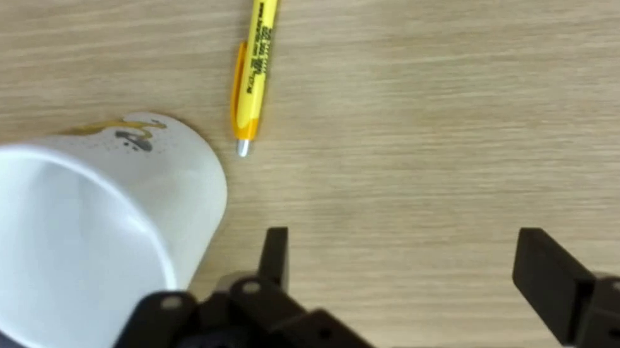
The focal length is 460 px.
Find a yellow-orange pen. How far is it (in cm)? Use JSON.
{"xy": [256, 55], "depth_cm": 19.9}
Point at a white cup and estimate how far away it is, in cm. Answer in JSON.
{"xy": [172, 175], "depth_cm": 18.0}
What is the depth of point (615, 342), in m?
0.090
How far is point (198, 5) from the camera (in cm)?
20.4
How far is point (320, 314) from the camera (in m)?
0.099
